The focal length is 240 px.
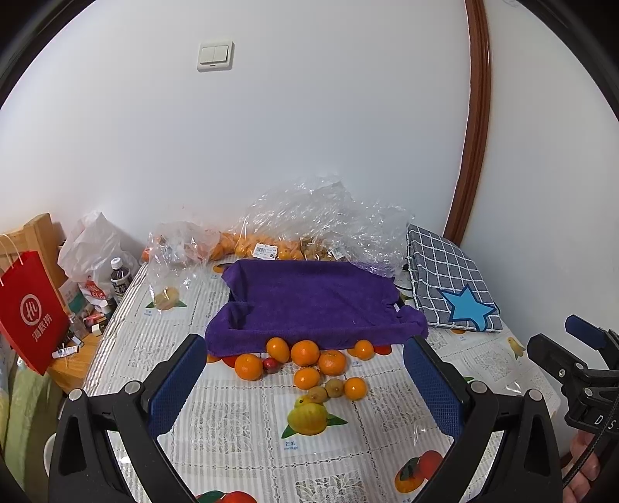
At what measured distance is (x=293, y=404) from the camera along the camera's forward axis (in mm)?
285

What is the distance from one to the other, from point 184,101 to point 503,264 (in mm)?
1007

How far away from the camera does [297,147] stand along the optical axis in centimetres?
56.6

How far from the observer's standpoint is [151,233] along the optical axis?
0.485 metres

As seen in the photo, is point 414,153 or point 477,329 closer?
point 477,329

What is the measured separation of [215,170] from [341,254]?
1.300 feet

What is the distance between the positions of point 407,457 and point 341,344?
0.214m

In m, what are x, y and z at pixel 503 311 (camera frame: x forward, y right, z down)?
(0.525, 0.597, 0.129)

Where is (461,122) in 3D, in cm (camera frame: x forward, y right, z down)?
(55.8, 52.3, -49.2)

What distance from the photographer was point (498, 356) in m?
0.354

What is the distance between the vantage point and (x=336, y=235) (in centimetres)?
58.0

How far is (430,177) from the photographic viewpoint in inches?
25.91

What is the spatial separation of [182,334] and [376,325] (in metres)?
0.349

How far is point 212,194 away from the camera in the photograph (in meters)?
0.590

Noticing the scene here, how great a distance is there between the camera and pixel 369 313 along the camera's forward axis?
0.448 meters

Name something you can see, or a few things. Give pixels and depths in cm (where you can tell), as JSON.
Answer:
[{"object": "tablecloth", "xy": [240, 422], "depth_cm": 25.0}, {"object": "purple-lined tray", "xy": [313, 298], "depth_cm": 47.7}, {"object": "loose fruits", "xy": [310, 362], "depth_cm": 32.7}, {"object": "blue star", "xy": [470, 308], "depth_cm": 45.5}, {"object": "red paper bag", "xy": [33, 310]}]

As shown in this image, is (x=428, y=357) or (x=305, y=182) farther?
(x=305, y=182)

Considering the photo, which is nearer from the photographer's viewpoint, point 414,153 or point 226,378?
point 226,378
